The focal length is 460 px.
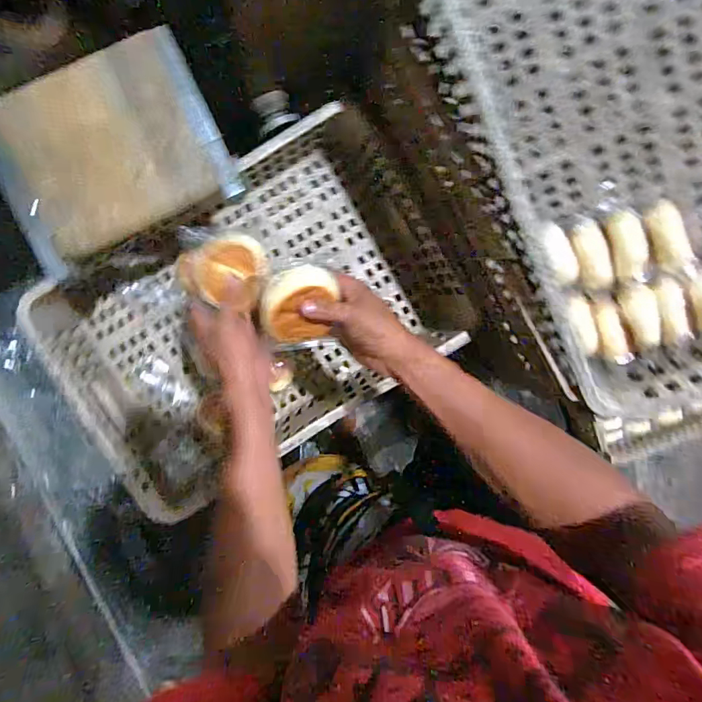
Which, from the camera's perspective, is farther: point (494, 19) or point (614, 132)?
point (614, 132)

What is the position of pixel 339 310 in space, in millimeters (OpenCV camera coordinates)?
(-14, -42, 470)

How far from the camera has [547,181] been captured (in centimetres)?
60.6

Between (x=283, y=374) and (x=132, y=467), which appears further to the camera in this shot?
(x=283, y=374)

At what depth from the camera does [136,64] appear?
473 mm

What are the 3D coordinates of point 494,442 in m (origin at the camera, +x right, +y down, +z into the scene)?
(0.129, 0.083, 0.449)

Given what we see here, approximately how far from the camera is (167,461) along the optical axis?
2.599ft

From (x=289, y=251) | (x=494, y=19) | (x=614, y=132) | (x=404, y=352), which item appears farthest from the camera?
(x=289, y=251)

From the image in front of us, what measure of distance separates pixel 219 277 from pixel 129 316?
0.391 meters

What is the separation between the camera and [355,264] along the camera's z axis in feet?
2.735

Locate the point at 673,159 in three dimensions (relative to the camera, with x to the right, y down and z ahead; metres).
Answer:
(0.399, -0.241, 0.593)

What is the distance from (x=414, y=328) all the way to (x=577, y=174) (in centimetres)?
35.9

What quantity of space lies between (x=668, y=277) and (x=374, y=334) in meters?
0.393

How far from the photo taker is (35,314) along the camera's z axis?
653 mm

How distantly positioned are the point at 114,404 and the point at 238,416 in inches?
15.79

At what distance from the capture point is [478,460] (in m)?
0.453

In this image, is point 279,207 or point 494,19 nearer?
point 494,19

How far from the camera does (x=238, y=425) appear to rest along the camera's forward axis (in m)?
0.472

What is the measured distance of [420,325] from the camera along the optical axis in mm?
850

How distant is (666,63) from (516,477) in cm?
52.0

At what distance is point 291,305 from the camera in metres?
0.459

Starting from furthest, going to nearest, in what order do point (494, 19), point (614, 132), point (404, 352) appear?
1. point (614, 132)
2. point (494, 19)
3. point (404, 352)

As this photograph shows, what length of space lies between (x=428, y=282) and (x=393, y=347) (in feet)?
1.149
